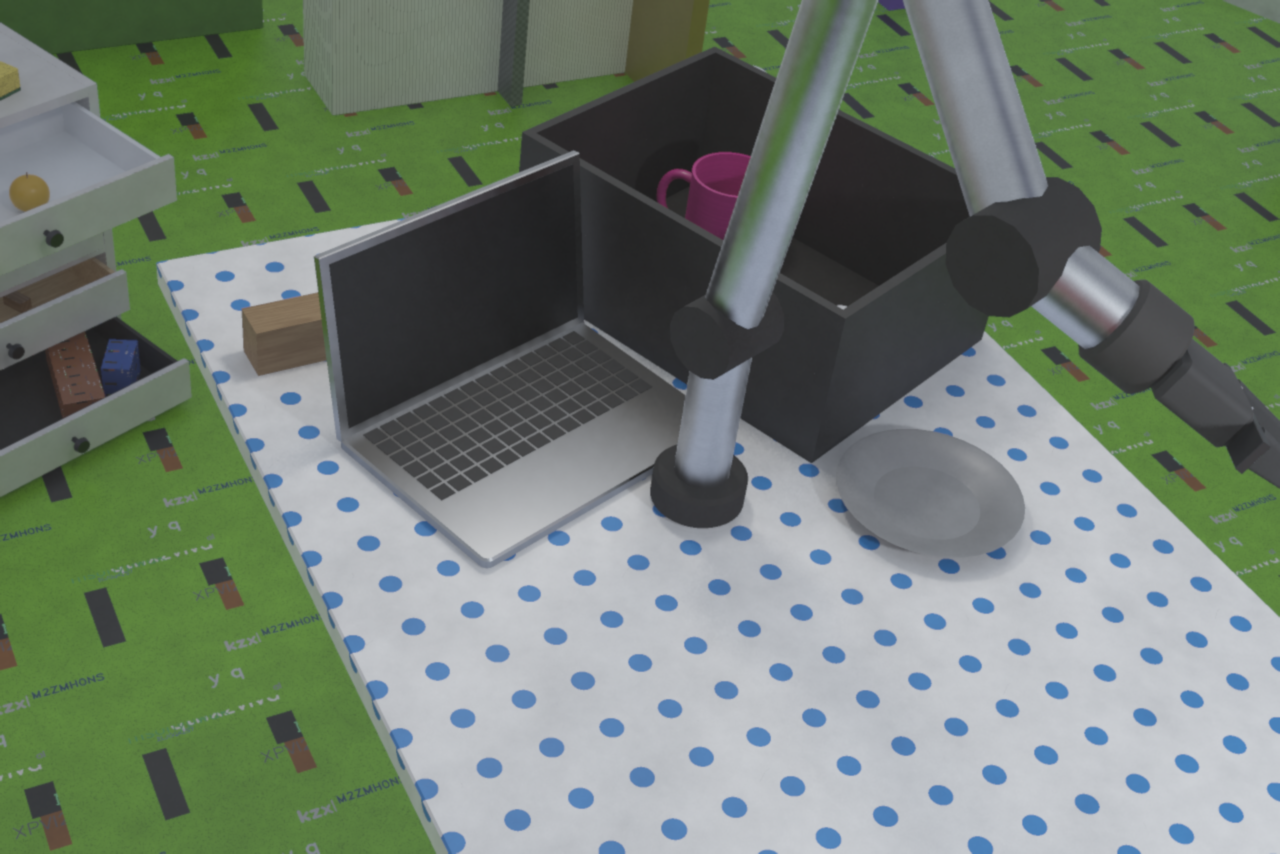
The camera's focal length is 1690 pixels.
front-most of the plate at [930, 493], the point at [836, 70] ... the point at [836, 70]
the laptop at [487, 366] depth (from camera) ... 162 centimetres
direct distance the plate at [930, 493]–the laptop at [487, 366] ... 44 centimetres
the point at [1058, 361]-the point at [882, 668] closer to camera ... the point at [882, 668]
